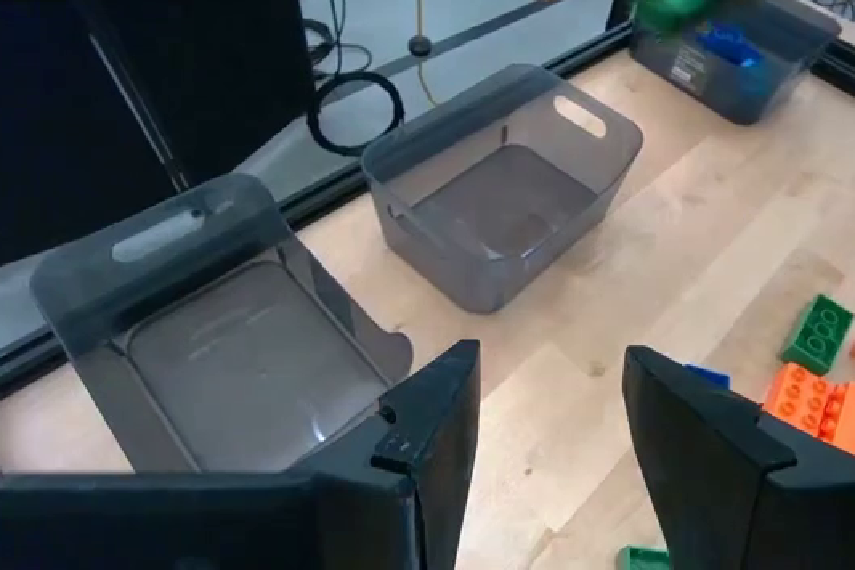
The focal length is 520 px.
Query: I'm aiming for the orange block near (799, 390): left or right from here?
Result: right
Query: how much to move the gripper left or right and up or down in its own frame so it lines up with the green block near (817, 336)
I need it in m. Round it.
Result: right: 0.23 m, then down: 0.12 m
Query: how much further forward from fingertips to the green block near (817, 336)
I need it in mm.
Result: about 268 mm
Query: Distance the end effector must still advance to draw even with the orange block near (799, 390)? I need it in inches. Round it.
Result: about 9 in
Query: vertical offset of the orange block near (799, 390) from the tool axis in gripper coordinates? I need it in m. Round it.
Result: down: 0.14 m
